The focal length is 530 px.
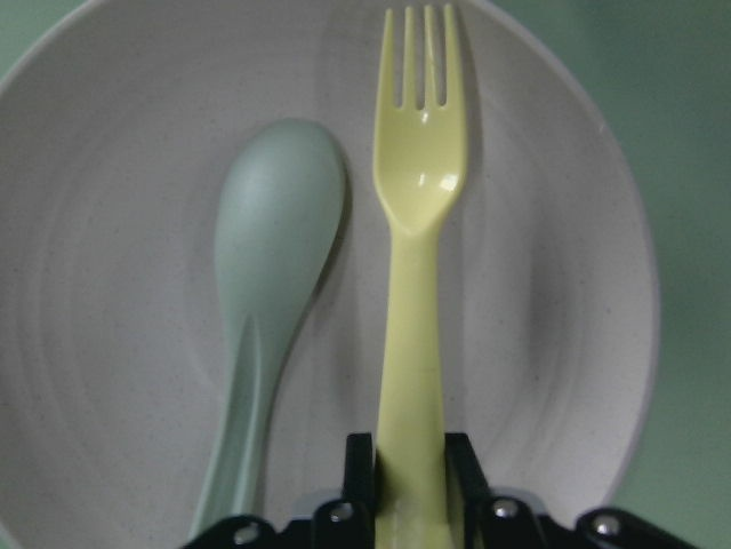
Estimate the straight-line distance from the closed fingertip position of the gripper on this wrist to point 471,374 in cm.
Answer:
3.4

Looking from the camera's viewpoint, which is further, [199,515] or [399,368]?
[199,515]

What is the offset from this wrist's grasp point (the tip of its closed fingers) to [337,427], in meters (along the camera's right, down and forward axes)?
(-0.021, -0.011, 0.005)

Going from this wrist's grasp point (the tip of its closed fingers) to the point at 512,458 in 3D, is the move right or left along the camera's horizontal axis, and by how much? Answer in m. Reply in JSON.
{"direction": "right", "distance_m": 0.032}

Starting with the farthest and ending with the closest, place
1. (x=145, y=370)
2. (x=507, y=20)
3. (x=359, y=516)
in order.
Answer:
1. (x=145, y=370)
2. (x=507, y=20)
3. (x=359, y=516)

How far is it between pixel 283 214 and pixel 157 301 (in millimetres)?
49

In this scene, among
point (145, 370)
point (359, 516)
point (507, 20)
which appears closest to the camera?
point (359, 516)

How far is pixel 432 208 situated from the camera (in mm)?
153

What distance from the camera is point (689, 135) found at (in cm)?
16.5

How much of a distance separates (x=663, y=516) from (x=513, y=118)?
0.134m

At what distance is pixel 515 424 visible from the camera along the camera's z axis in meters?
0.161

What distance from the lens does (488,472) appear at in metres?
0.163

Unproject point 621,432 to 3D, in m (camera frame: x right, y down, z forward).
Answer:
(0.070, 0.043, 0.145)

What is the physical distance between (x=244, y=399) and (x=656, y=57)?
165 mm

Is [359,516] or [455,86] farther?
[455,86]

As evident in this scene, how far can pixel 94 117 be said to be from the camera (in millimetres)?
148

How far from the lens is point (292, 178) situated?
0.153 m

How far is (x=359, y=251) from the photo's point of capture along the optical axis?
6.39 inches

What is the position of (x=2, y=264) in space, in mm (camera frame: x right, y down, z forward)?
(-104, -3, 150)

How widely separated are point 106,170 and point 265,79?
54 mm

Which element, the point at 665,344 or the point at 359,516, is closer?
the point at 359,516

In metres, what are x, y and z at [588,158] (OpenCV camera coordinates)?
(0.061, -0.032, 0.145)

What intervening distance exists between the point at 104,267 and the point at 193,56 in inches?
2.64

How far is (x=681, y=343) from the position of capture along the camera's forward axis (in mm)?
167

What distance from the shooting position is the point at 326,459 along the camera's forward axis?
166mm
